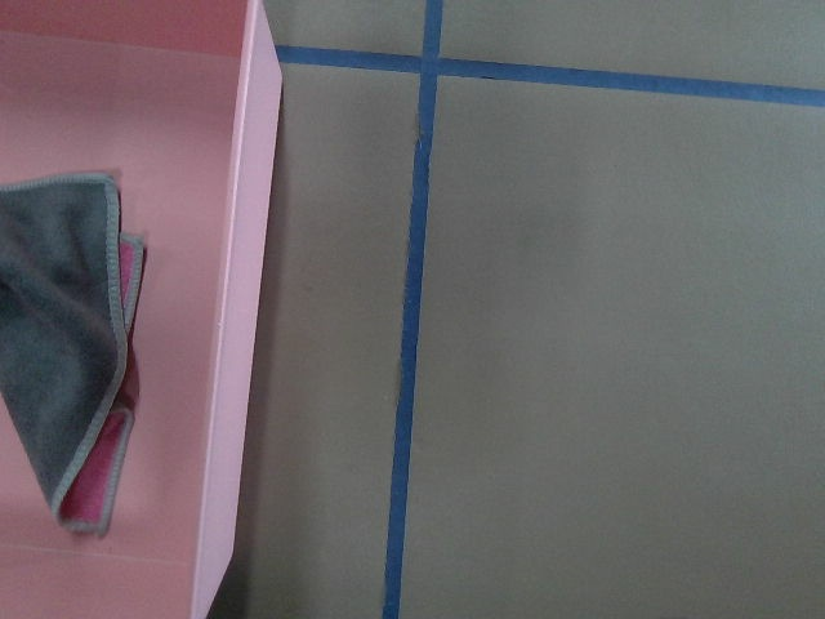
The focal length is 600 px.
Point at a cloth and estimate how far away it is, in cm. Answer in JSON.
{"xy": [59, 360], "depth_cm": 32.9}
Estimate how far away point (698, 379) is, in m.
0.369
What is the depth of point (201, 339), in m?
0.358
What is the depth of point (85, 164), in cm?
35.5
